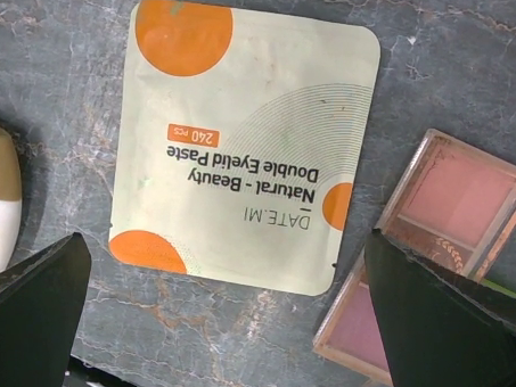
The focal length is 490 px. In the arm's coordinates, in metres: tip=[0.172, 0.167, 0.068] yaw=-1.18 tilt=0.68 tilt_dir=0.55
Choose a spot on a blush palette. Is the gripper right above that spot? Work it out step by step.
Blush palette: at (463, 194)
Where the gripper would land: (245, 200)
Offset right in the picture ~ 0.084 m
Offset up in the picture ~ 0.007 m
Picture right, in the arm's axes = (cos(yaw), sin(yaw)) = (cos(-1.18), sin(-1.18)) = (0.381, -0.925)
Picture up, in the arm's axes = (-sin(yaw), cos(yaw)) = (0.925, 0.381)
Move = offset right * picture right + offset up * picture up = 0.084 * (0.381, -0.925) + 0.007 * (0.925, 0.381) = (0.038, -0.075) m
Goal = tip + move = (0.172, 0.167) + (0.038, -0.075) = (0.210, 0.092) m
Length of the move = sqrt(0.038**2 + (-0.075)**2) = 0.084 m
Lined up (within 0.02 m)? 0.084 >= 0.02, so no
